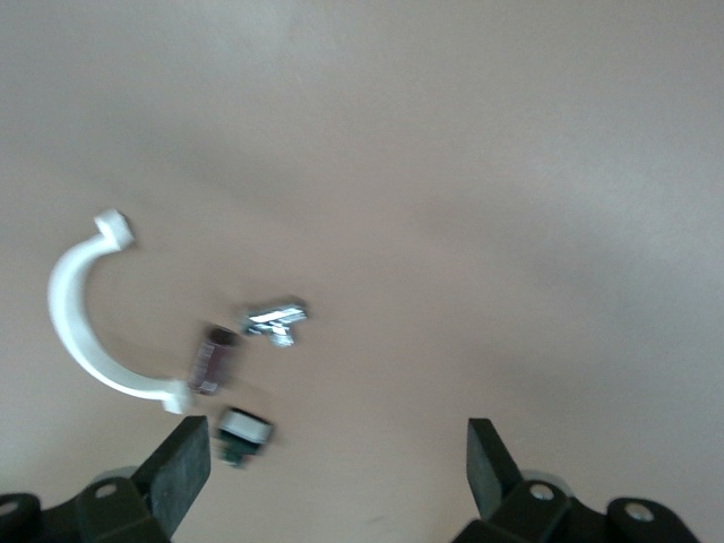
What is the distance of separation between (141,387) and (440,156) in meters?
0.359

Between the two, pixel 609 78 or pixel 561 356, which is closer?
pixel 609 78

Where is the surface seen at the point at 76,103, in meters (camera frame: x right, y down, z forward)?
(-0.243, -0.145, 0.365)

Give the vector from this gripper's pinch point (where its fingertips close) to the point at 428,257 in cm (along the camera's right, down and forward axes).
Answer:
(6.4, -7.9, 21.5)

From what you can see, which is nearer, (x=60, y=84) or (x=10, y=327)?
(x=60, y=84)

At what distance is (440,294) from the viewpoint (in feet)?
1.277

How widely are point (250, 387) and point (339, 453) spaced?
0.381 feet

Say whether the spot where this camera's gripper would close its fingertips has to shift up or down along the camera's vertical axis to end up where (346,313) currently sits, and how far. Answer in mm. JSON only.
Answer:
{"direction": "up", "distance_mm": 28}

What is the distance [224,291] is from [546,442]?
346 millimetres

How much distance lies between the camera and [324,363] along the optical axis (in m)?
0.423

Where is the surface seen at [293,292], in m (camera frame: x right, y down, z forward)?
(-0.066, 0.015, 0.402)

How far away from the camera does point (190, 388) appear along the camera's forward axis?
0.448m

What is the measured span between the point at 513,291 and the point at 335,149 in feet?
0.636

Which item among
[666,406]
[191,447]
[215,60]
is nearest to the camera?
[191,447]

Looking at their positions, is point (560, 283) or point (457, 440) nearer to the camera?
point (560, 283)

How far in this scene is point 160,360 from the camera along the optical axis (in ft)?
1.447

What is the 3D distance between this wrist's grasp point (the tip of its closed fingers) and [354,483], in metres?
0.344

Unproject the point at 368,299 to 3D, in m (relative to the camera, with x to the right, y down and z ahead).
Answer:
(0.002, 0.021, 0.397)

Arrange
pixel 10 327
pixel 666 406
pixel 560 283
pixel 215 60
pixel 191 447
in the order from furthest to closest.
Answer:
1. pixel 10 327
2. pixel 666 406
3. pixel 560 283
4. pixel 215 60
5. pixel 191 447

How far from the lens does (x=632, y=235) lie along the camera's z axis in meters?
0.356

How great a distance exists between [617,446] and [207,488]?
0.435 meters

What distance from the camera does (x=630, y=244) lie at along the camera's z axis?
35.9 centimetres

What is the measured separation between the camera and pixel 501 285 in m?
0.381

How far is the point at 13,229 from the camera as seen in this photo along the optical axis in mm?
408

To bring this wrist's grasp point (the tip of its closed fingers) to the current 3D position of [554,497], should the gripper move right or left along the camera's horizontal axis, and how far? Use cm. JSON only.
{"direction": "right", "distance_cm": 5.5}

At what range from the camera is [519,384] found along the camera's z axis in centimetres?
41.1

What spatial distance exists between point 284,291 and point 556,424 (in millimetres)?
290
